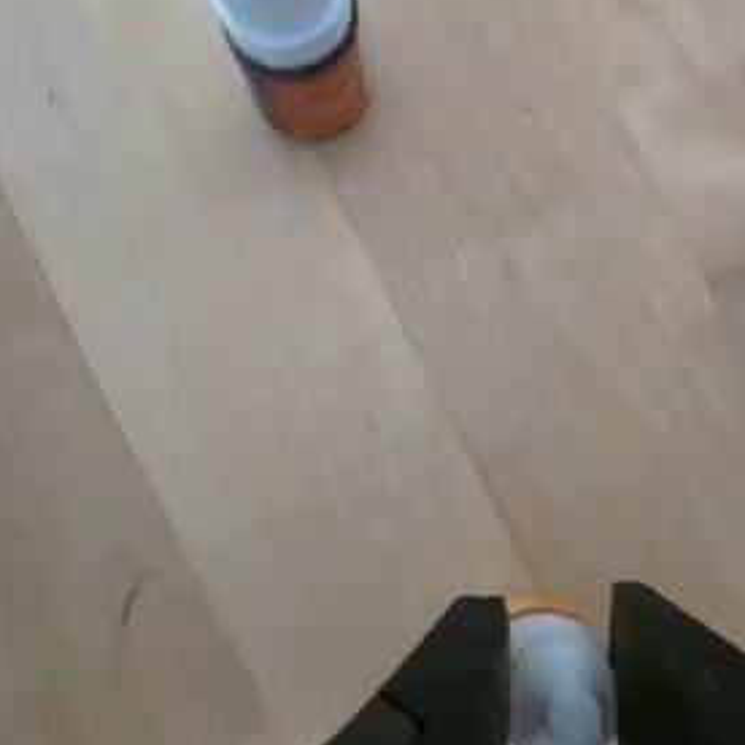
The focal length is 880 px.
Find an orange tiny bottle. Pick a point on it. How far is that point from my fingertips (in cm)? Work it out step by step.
Where the fingertips would meet: pixel (554, 617), depth: about 10.9 cm
Orange tiny bottle: pixel (290, 17), depth: about 10.8 cm
Forward = object depth - fingertip depth = 10.8 - 10.9 = -0.1 cm
Right of the fingertips: about -3.3 cm
Down from the fingertips: about -7.5 cm
Total distance = sqrt(forward^2 + right^2 + down^2) = sqrt((-0.1)^2 + (-3.3)^2 + (-7.5)^2) = 8.2 cm
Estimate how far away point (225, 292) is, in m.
0.135
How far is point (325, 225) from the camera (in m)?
0.135
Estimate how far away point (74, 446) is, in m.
0.134
